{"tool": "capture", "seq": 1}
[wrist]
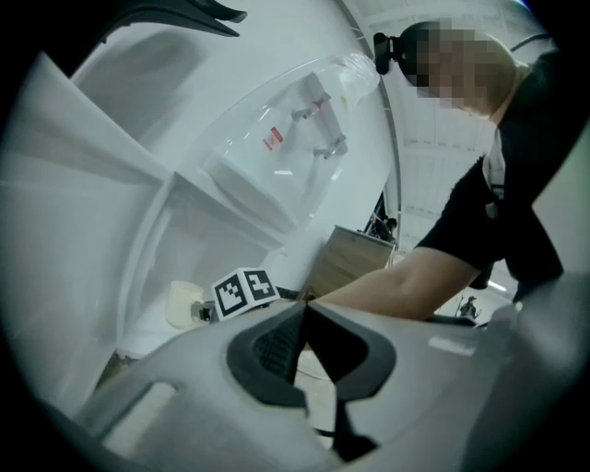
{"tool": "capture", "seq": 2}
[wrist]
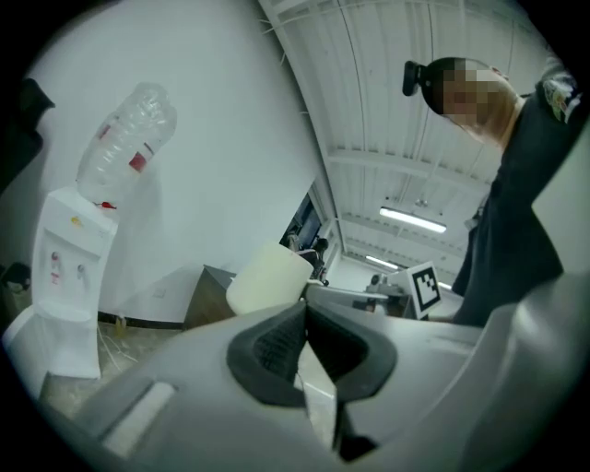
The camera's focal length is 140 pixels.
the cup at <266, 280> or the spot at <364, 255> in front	the cup at <266, 280>
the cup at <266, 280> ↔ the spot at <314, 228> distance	3.4 m
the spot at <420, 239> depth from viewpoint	2.7 m
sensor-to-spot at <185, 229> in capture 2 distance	0.8 m
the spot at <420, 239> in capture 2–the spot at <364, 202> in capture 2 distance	1.7 m
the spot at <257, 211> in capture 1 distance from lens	0.2 m
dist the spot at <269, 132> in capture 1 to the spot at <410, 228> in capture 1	4.9 m
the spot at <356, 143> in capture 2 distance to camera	1.7 m
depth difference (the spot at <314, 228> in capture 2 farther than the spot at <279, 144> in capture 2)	2.1 m
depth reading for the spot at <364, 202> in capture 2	2.8 m
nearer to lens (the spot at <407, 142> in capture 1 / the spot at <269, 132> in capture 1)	the spot at <269, 132> in capture 1
